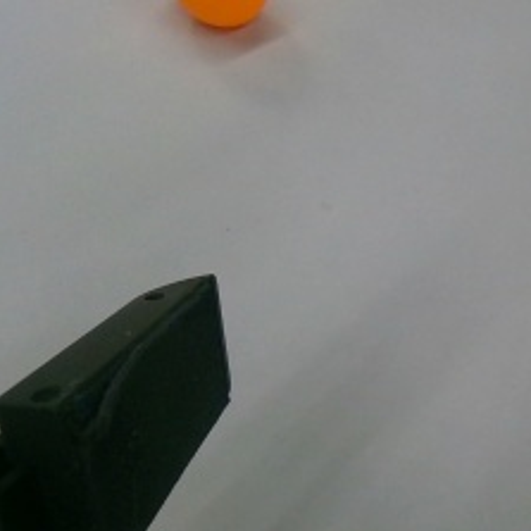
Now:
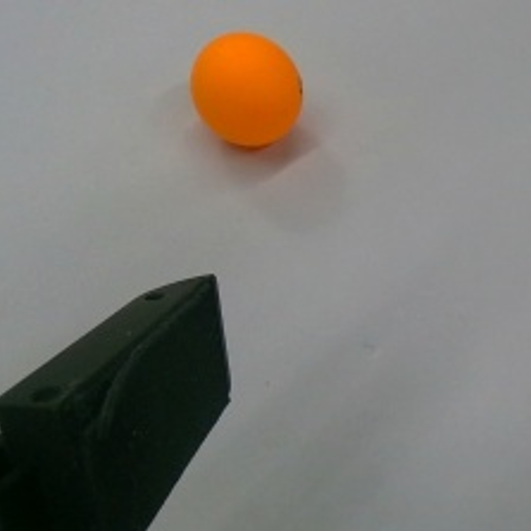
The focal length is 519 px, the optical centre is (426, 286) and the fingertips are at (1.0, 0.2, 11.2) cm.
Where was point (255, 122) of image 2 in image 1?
[226, 3]
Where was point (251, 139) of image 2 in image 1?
[222, 19]
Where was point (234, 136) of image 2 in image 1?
[205, 14]
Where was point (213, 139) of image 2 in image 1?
[182, 15]
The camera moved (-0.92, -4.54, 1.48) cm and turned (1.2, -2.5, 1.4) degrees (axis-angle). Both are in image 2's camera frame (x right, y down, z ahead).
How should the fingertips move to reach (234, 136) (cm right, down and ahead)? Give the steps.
Match in image 1: (205, 14)
Lens distortion: small
Without the rotation = (205, 14) rotated by (-1.2, 2.5, -1.4) degrees = (227, 37)
Parallax in y = 37 - 136 = -99 px
Pixels from centre = 37 - 286 = -249 px
Depth = (focal length * move down - pixels from centre * move ahead) / parallax = (519 * (-4.54) - (-249) * 1.48) / (-99) = (-2356.26 - (-368.52)) / (-99) = -1987.74 / (-99) = 20.1 cm
Right of the camera = (x - centre x) * depth / focal length = (234 - 426) * 20.1 / 519 = -7.4 cm
Down from the camera = (y - centre y) * depth / focal length = (136 - 286) * 20.1 / 519 = -5.8 cm
Offset = (right, down, depth) - fingertips = (-7.4, -5.8, 20.1) - (1.0, 0.2, 11.2) = (-8.4, -6.0, 8.9) cm
Between the fingers? no
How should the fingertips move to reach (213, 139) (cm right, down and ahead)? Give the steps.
Match in image 1: (182, 15)
Lens distortion: small
Without the rotation = (182, 15) rotated by (-1.2, 2.5, -1.4) degrees = (205, 39)
Parallax in y = 39 - 139 = -100 px
Pixels from centre = 39 - 286 = -247 px
Depth = (focal length * move down - pixels from centre * move ahead) / parallax = (519 * (-4.54) - (-247) * 1.48) / (-100) = (-2356.26 - (-365.56)) / (-100) = -1990.7 / (-100) = 19.9 cm
Right of the camera = (x - centre x) * depth / focal length = (213 - 426) * 19.9 / 519 = -8.2 cm
Down from the camera = (y - centre y) * depth / focal length = (139 - 286) * 19.9 / 519 = -5.6 cm
Offset = (right, down, depth) - fingertips = (-8.2, -5.6, 19.9) - (1.0, 0.2, 11.2) = (-9.2, -5.8, 8.7) cm
Between the fingers? no
